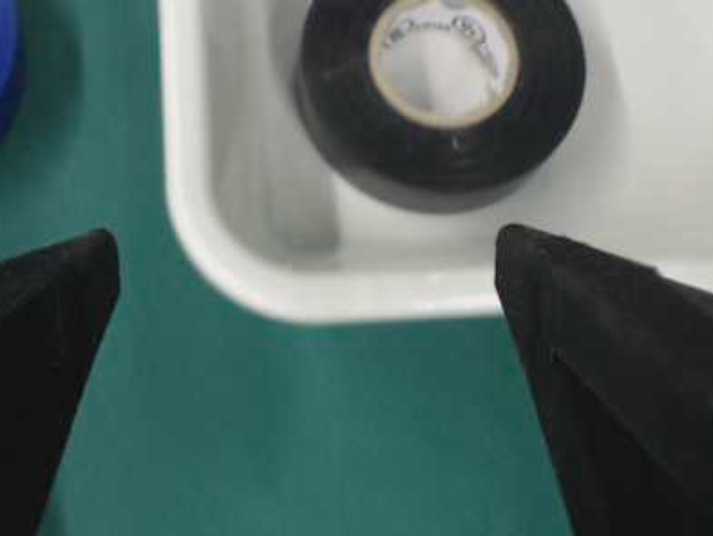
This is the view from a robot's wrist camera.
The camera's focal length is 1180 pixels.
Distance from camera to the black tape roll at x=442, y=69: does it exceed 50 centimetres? No.
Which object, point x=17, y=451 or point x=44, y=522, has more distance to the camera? point x=44, y=522
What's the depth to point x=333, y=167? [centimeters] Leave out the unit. 29.3
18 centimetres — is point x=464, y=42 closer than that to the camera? No.
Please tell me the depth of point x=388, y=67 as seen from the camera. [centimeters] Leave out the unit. 30.2
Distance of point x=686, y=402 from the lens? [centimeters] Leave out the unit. 9.5
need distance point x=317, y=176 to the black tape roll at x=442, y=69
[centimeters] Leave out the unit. 4.4
